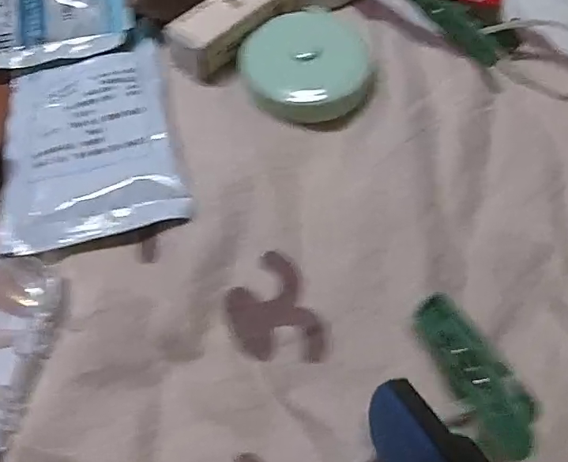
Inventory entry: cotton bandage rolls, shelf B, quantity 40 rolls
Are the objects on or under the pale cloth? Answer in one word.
On
Could you estimate how far point x=178, y=282 is from the camera (centimeters)? Return JSON.
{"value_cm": 14.4}
How far is point x=268, y=429 from me, looking through this camera (centimeters)? Return JSON.
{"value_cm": 12.9}
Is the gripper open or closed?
Can't tell from this view
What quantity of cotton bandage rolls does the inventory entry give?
The entry gives a quantity of 40 rolls.
Which one is deeper in the image, the green clip at x=472, y=378 or point x=8, y=92? Return JSON.
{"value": "point x=8, y=92"}
How far from the green clip at x=472, y=378 is point x=50, y=347 (centimeters)? Return JSON.
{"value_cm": 12.6}
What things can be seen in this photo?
There are shiny packets, a small box, a round mint-green object, green plastic items and a dark blue and black object on a pale cloth.
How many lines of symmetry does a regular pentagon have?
A regular pentagon has five lines of symmetry.
